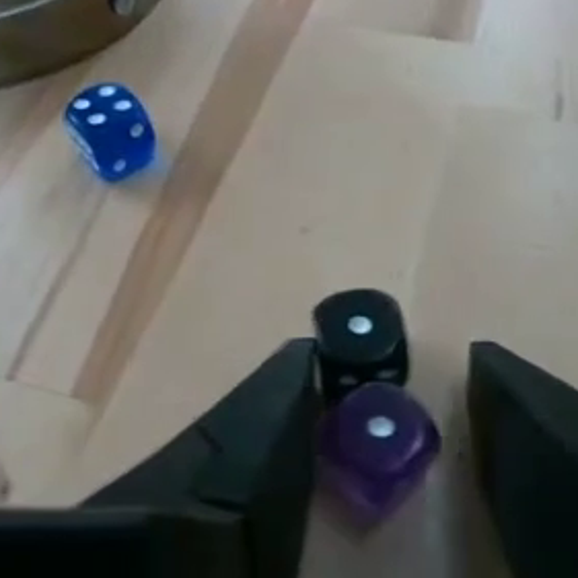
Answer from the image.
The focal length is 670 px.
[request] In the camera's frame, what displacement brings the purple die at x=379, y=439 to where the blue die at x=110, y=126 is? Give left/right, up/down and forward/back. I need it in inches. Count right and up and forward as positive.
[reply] (-1.9, 2.0, 1.5)
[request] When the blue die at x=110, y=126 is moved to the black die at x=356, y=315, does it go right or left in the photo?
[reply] right
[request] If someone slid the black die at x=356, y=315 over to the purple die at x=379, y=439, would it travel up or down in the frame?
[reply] down
